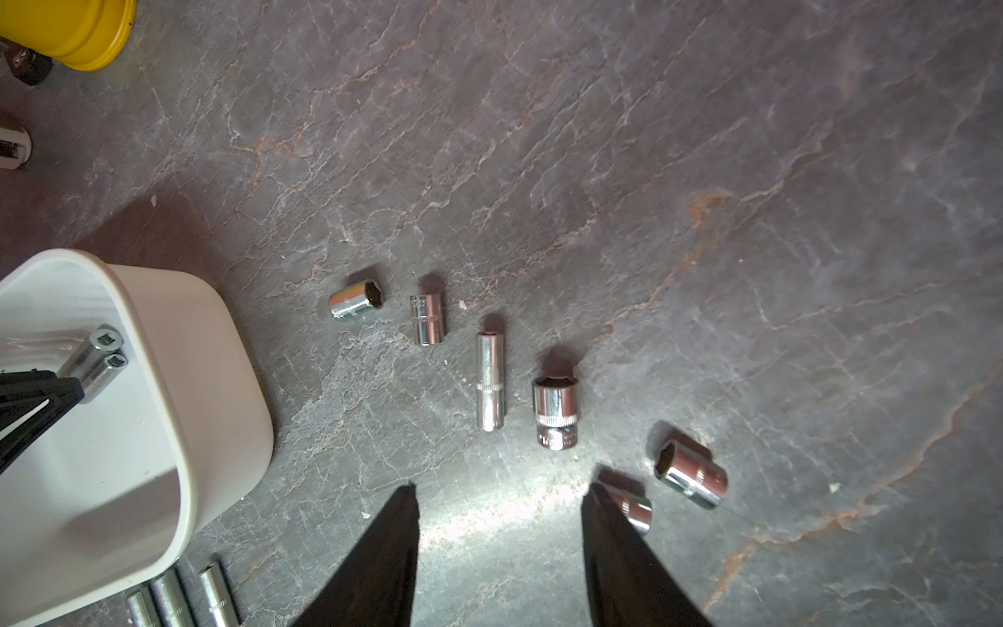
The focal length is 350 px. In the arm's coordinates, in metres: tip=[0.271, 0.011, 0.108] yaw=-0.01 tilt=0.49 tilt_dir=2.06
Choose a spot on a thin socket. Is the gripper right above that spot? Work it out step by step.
Thin socket: at (489, 386)
Spot straight below the gripper: (537, 413)
Offset right in the picture: about -0.027 m
Offset up in the picture: about 0.009 m
Picture right, in the arm's axes = (cos(yaw), sin(yaw)) = (cos(-0.01), sin(-0.01)) = (1.000, -0.010)
Picture up, in the arm's axes = (-sin(yaw), cos(yaw)) = (0.010, 1.000)
Move = offset right * picture right + offset up * picture up = -0.027 * (1.000, -0.010) + 0.009 * (0.010, 1.000) = (-0.027, 0.009) m
New position = tip + move = (0.271, 0.011) + (-0.027, 0.009) = (0.244, 0.020) m
Length of the move = sqrt((-0.027)^2 + 0.009^2) = 0.028 m
Lined up (within 0.02 m)? 0.028 >= 0.02, so no
